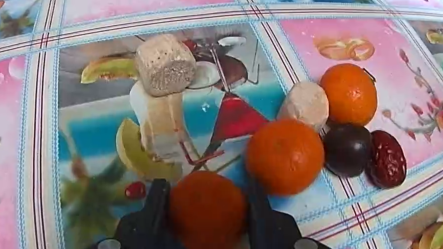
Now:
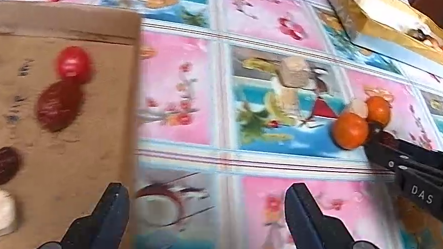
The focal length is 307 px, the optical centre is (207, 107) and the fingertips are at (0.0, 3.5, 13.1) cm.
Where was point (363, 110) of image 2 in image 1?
[317, 106]
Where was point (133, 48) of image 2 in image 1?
out of view
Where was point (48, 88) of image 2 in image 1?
out of view
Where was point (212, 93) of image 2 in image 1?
[21, 159]
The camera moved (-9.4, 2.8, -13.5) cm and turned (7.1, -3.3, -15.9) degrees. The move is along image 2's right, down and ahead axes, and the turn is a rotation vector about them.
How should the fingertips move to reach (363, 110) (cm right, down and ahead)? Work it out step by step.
In image 1: (317, 106)
Lens distortion: significant, but it mostly cancels in the depth
Corrected for the turn = (317, 106) rotated by (-7.1, 3.3, 15.9) degrees = (329, 178)
Disparity in y = 178 - 110 = 68 px
Pixels from centre = 178 - 107 = 71 px
Depth = (focal length × move down - pixels from centre × move ahead) / disparity = (307 × 2.8 - 71 × (-13.5)) / 68 = (859.6 - (-958.5)) / 68 = 1818.1 / 68 = 26.7 cm
Right of the camera ≈ 14.8 cm
Down from the camera ≈ 0.3 cm
From the fingertips = (right, down, depth) - fingertips = (14.8, 0.3, 26.7) - (0.0, 3.5, 13.1) = (14.8, -3.2, 13.6) cm
Would the fingertips close on that exact spot? no
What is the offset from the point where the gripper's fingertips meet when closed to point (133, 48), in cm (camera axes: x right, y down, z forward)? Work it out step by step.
In image 1: out of view, so can't triangulate
Depth ≈ 27.6 cm
Right of the camera ≈ -6.9 cm
Down from the camera ≈ -5.4 cm
From the fingertips = (right, down, depth) - fingertips = (-6.9, -5.4, 27.6) - (0.0, 3.5, 13.1) = (-6.9, -8.9, 14.5) cm
Would the fingertips close on that exact spot? no
